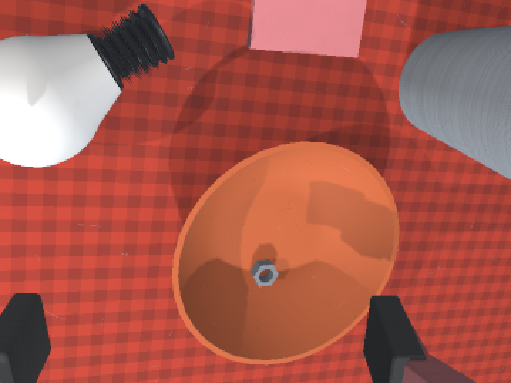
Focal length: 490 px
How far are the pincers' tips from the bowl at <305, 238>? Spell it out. fourteen centimetres
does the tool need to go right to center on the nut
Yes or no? yes
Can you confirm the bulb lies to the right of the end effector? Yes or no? no
